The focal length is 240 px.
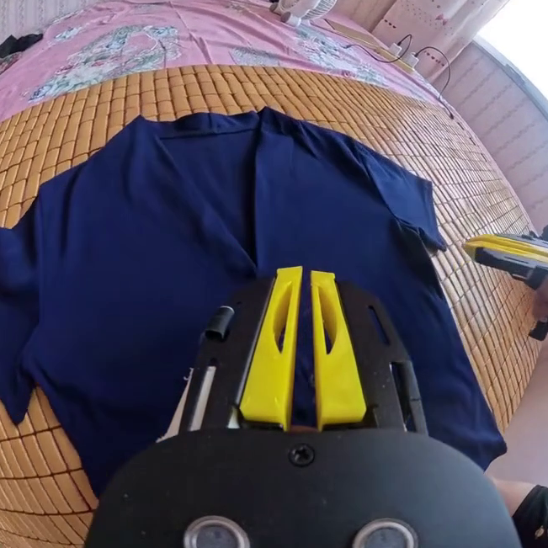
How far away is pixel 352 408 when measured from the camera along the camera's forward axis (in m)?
0.061

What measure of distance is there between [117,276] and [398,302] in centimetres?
39.1

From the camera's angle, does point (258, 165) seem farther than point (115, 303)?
Yes

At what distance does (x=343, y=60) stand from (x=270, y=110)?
63.8 centimetres

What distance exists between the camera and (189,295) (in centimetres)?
26.9

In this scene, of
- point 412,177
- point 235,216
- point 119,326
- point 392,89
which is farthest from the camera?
point 392,89

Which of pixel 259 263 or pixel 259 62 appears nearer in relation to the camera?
pixel 259 263

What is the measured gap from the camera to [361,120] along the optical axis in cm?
50.3

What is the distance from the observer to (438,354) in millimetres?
318

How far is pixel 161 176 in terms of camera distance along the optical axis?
30.7 centimetres

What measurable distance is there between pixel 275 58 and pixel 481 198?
2.623 feet

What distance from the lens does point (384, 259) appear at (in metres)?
0.356

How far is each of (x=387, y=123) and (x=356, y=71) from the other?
33.2 centimetres

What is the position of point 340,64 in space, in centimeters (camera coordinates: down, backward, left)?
(-75.9, -63.2, -20.9)

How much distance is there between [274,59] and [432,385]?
2.862 ft

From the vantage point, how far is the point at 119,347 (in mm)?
228

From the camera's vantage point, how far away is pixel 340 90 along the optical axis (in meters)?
0.541

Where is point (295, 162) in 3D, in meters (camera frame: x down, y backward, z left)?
(-0.188, -0.376, -0.032)

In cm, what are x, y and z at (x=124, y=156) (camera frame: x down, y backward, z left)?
(-17.1, -29.5, 23.0)

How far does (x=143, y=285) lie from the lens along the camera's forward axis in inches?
10.16

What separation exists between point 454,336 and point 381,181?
12.95 inches

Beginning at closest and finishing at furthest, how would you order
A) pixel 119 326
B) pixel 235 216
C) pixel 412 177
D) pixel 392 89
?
pixel 119 326 < pixel 235 216 < pixel 412 177 < pixel 392 89

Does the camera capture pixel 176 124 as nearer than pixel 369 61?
Yes
